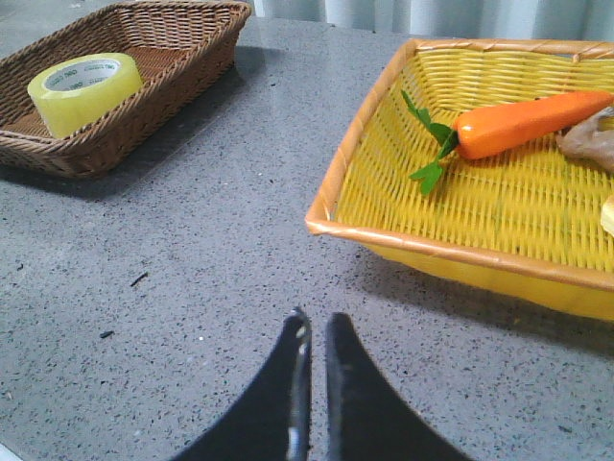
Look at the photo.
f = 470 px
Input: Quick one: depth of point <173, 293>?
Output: 13.4 inches
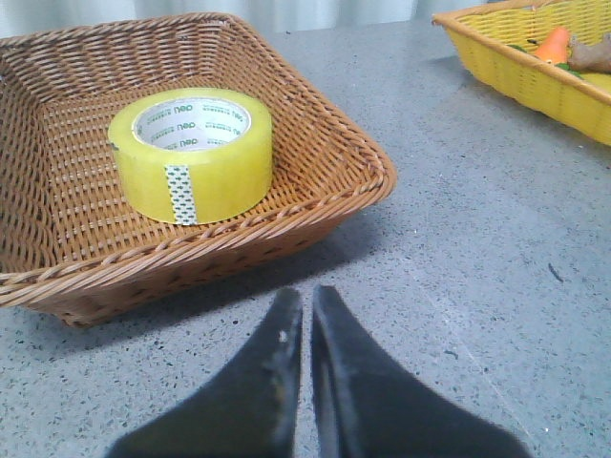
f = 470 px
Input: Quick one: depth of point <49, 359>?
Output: 10.0 inches
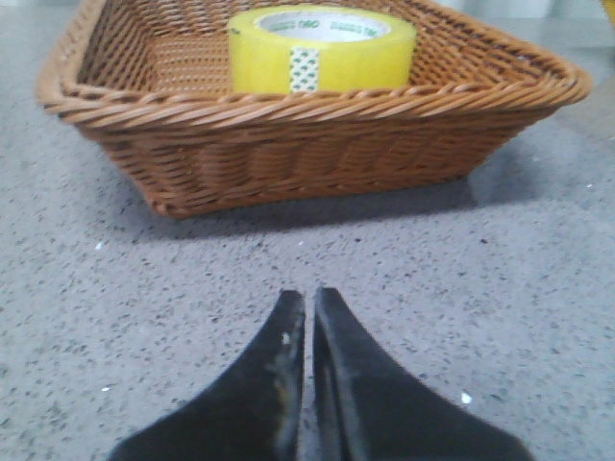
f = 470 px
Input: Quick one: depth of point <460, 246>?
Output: 8.5 inches
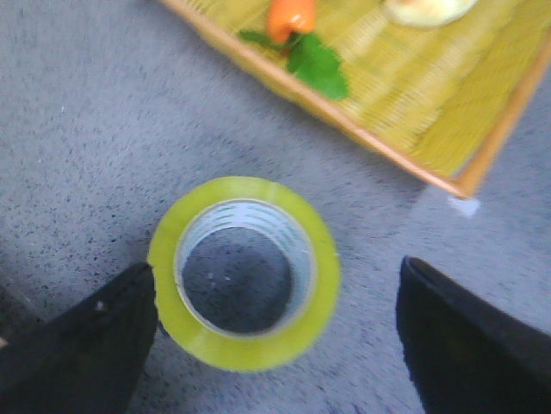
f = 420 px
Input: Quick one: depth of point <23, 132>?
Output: 11.8 inches
